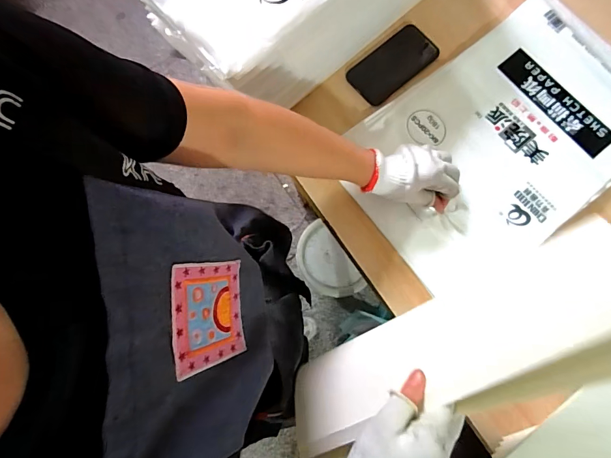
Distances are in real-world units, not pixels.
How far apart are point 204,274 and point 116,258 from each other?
0.263ft

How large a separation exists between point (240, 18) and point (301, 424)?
48.2 cm

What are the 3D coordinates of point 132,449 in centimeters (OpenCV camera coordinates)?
(-10.1, 13.0, 22.8)

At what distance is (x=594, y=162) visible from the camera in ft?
1.795

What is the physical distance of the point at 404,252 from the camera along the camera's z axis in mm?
550

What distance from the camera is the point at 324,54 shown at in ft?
1.765

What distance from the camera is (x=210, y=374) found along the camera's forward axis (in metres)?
0.293

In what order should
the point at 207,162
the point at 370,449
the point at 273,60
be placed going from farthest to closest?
the point at 273,60 > the point at 207,162 > the point at 370,449

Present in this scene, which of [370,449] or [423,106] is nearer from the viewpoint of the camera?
[370,449]

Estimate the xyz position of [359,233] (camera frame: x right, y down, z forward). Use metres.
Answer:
(0.083, 0.007, 0.559)

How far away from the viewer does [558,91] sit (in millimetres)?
567

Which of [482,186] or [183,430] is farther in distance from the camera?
[482,186]

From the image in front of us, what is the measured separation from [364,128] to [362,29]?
0.153 m

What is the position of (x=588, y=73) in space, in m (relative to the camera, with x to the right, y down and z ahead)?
(0.450, -0.247, 0.564)

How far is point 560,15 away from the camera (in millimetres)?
584

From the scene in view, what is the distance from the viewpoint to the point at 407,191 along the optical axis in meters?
0.518

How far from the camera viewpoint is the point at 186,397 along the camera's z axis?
268mm

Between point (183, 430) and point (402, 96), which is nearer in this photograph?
point (183, 430)

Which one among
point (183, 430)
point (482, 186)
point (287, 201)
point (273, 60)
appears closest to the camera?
point (183, 430)

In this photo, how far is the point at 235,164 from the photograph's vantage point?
40.7 centimetres

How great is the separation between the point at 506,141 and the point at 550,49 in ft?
0.583

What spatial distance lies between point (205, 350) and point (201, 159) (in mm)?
186

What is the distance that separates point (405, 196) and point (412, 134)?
0.117m
